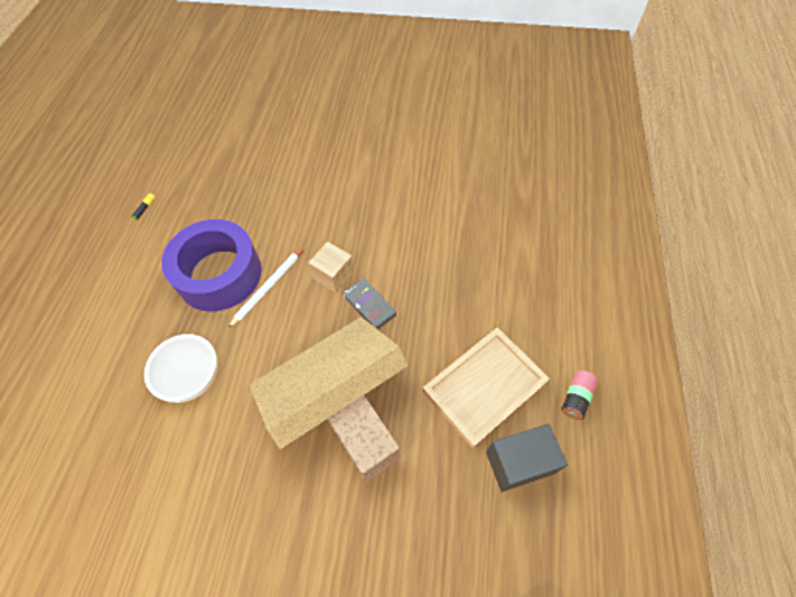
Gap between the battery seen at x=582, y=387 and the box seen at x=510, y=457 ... 1.6in
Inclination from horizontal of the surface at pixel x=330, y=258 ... 0 deg
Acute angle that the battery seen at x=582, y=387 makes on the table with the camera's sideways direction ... 61 deg
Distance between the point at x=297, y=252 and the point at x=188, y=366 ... 7.9in
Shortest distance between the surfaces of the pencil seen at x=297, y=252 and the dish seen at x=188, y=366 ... 1.4in
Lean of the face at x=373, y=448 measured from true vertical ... 90 deg
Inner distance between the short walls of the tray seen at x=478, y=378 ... 4.2in
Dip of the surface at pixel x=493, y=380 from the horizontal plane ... 0 deg
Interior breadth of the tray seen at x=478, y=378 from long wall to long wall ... 2.9in
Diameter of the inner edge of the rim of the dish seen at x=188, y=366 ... 2.9in
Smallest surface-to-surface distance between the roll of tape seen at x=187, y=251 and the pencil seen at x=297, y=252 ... 0.3in
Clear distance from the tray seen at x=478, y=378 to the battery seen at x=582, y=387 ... 0.9in
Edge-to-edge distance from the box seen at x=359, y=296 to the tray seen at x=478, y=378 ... 3.8in
